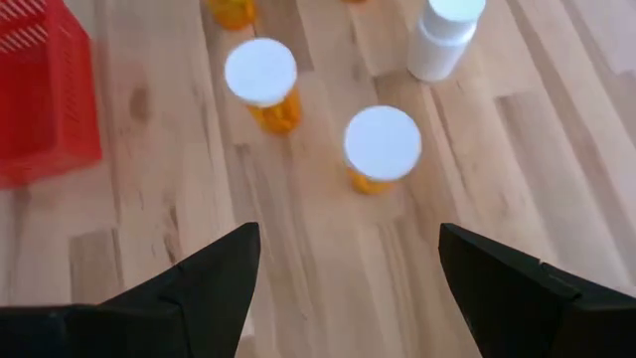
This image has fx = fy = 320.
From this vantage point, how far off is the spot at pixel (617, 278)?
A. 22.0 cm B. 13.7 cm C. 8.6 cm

A

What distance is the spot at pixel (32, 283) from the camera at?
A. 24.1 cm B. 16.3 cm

A

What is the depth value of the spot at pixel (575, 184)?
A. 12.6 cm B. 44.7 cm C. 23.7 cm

C

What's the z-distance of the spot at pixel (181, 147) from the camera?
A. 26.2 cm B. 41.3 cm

A

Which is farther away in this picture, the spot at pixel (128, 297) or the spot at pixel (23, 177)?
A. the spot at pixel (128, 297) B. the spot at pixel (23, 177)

B

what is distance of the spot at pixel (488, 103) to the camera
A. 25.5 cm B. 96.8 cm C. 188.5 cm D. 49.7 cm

A

